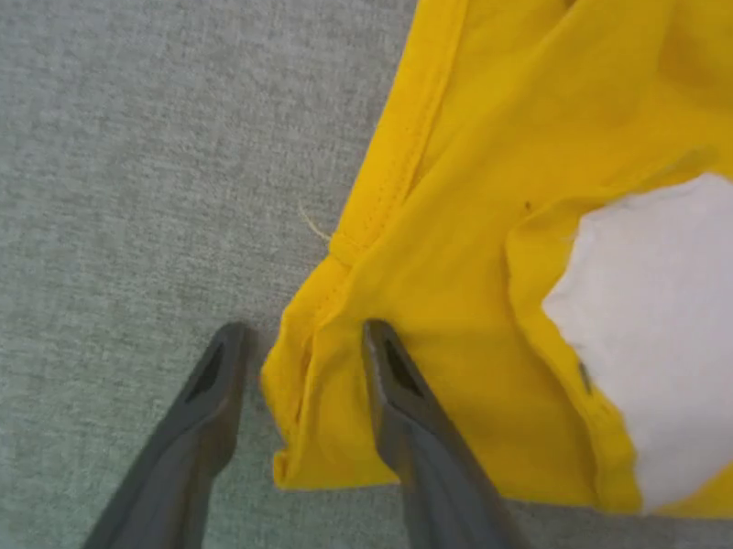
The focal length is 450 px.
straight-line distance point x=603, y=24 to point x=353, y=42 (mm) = 59
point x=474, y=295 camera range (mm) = 106
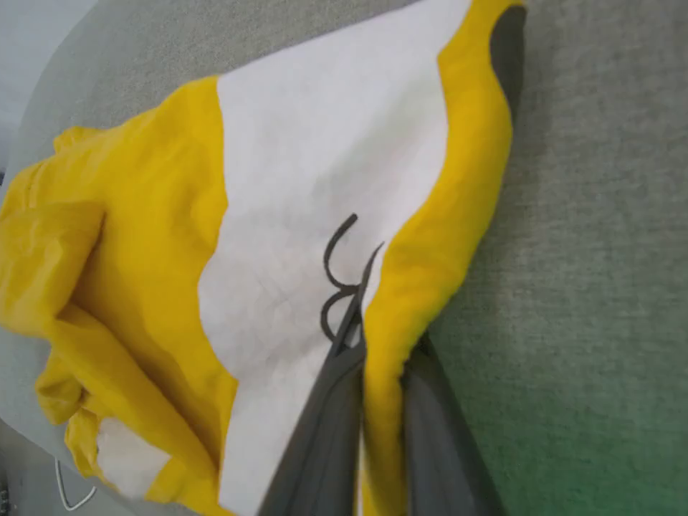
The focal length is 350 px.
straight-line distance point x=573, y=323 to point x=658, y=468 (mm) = 34
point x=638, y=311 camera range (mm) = 68
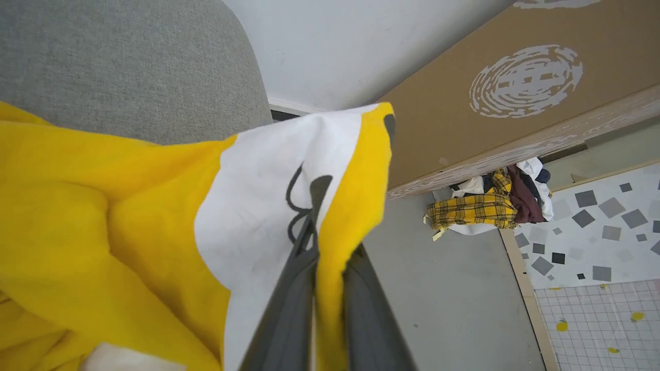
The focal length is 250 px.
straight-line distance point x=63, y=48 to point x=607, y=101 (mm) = 594
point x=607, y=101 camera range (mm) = 335
